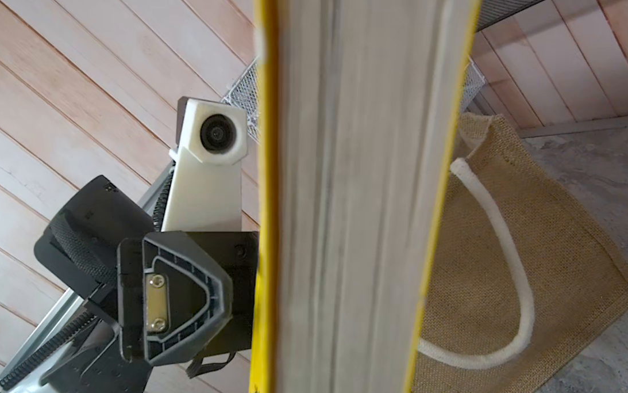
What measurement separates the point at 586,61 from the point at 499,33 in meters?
0.145

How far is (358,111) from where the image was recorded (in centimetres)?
4.9

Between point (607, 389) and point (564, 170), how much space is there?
33.1 centimetres

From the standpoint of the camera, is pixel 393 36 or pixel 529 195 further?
pixel 529 195

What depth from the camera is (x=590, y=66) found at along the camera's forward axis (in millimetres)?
582

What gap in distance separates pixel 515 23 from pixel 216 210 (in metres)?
0.621

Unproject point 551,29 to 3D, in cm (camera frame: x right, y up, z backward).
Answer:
(36.1, 23.3, -59.4)

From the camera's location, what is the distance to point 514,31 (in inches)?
25.41

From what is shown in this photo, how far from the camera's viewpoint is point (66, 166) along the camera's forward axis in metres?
0.632

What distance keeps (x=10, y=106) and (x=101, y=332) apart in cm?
48.5

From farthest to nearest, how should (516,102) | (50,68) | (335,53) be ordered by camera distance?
(516,102), (50,68), (335,53)

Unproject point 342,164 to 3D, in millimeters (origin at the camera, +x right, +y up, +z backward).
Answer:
(4, 4, -49)

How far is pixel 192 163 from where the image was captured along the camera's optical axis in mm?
220

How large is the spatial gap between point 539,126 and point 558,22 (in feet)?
0.643

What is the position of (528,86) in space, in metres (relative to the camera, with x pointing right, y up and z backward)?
(0.383, 0.179, -0.691)

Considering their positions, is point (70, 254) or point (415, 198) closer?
point (415, 198)

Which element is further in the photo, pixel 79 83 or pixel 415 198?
pixel 79 83

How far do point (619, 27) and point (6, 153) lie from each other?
0.885 m

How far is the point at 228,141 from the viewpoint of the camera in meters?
0.227

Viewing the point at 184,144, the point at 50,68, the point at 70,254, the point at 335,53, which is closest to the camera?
the point at 335,53

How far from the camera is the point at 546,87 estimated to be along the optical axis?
66.3cm

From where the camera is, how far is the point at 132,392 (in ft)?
0.943

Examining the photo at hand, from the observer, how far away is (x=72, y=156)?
0.633 m
